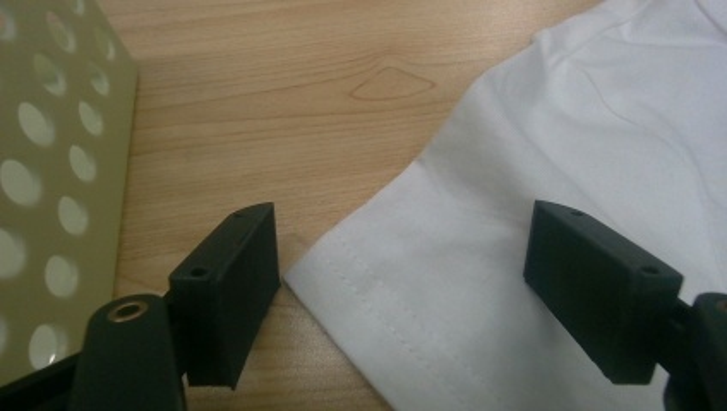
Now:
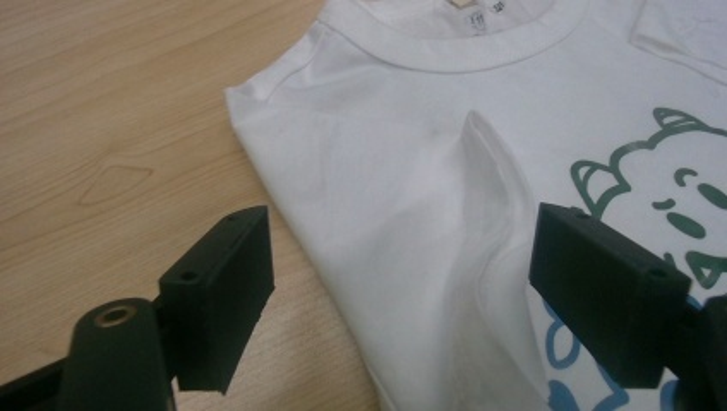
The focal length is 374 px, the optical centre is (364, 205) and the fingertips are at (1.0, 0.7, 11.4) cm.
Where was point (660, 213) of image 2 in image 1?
out of view
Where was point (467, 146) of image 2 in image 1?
out of view
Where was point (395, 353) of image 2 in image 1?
out of view
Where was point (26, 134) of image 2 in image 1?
[304, 14]
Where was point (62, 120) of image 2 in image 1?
[341, 10]
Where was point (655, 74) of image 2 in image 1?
out of view
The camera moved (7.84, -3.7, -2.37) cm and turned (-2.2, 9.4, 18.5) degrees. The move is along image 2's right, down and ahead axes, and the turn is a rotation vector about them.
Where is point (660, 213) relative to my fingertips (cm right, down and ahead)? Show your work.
In image 1: out of view, so can't triangulate
Estimated depth: about 15.1 cm
Right of the camera: about 12.1 cm
Down from the camera: about 0.3 cm
From the fingertips = (right, down, depth) - fingertips = (12.1, 0.3, 15.1) - (1.0, 0.7, 11.4) = (11.1, -0.4, 3.7) cm
Between the fingers? no
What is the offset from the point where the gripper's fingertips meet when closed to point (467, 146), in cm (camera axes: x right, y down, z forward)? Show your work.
In image 1: out of view, so can't triangulate
Estimated depth: about 16.4 cm
Right of the camera = (x - centre x) * depth / focal length = (467 - 364) * 16.4 / 374 = 4.5 cm
Down from the camera = (y - centre y) * depth / focal length = (146 - 205) * 16.4 / 374 = -2.6 cm
From the fingertips = (right, down, depth) - fingertips = (4.5, -2.6, 16.4) - (1.0, 0.7, 11.4) = (3.5, -3.3, 5.0) cm
Between the fingers? no
